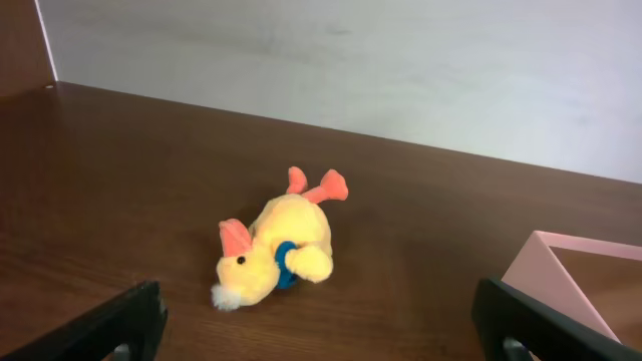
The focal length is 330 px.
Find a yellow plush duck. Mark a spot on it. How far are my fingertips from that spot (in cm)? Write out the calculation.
Where the fingertips would meet: at (319, 296), depth ~ 9.5 cm
Yellow plush duck: at (275, 252), depth ~ 27.0 cm
Ahead = object depth - fingertip depth = 27.0 - 9.5 = 17.5 cm
Right of the fingertips ~ -3.8 cm
Down from the fingertips ~ 2.5 cm
Straight-line distance = sqrt(ahead**2 + right**2 + down**2) = sqrt(17.5**2 + (-3.8)**2 + 2.5**2) = 18.1 cm
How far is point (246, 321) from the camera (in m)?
0.259
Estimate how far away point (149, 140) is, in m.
0.484
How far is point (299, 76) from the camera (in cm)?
58.4
